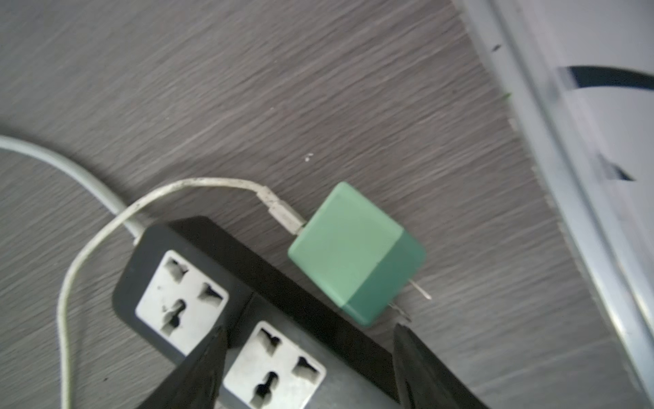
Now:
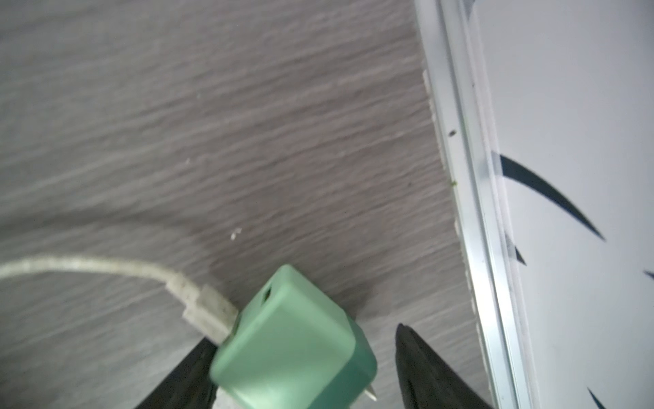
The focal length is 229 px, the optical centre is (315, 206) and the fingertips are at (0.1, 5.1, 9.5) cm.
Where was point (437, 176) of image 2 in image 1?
[481, 78]
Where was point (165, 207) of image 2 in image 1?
[259, 144]
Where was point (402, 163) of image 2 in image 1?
[442, 74]
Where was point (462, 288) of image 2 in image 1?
[532, 184]
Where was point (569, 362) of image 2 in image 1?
out of view
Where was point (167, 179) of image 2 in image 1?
[260, 123]
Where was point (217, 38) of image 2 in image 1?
[285, 19]
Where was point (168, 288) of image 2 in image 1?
[258, 196]
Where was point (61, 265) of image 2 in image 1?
[197, 181]
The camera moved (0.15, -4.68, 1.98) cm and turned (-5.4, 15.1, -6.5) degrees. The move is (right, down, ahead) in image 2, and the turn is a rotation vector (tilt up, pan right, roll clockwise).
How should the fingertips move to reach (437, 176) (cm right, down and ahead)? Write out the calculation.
Same point in image 1: (481, 78)
Lens distortion: small, but non-square pixels can throw off triangulation
Estimated depth ≈ 10.0 cm
Right of the camera = (x − centre x) × depth / focal length = (437 − 315) × 10.0 / 229 = 5.3 cm
Down from the camera = (y − centre y) × depth / focal length = (176 − 206) × 10.0 / 229 = -1.3 cm
From the fingertips = (right, down, depth) − fingertips = (5.3, -1.3, 10.0) − (0.1, 5.1, 9.5) = (5.2, -6.4, 0.5) cm
Between the fingers? no
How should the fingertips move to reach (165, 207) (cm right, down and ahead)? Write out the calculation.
Same point in image 1: (259, 144)
Lens distortion: small
Corrected for the turn = (259, 144) rotated by (5.4, -15.1, 6.5) degrees = (196, 101)
Parallax in y = 101 − 207 = -106 px
Pixels from centre = 101 − 206 = -105 px
Depth = (focal length × move down − pixels from centre × move ahead) / parallax = (229 × (-4.68) − (-105) × 1.98) / (-106) = (-1071.72 − (-207.9)) / (-106) = -863.82 / (-106) = 8.1 cm
Right of the camera = (x − centre x) × depth / focal length = (165 − 315) × 8.1 / 229 = -5.3 cm
Down from the camera = (y − centre y) × depth / focal length = (207 − 206) × 8.1 / 229 = 0.0 cm
From the fingertips = (right, down, depth) − fingertips = (-5.3, 0.0, 8.1) − (0.1, 5.1, 9.5) = (-5.4, -5.1, -1.4) cm
Between the fingers? no
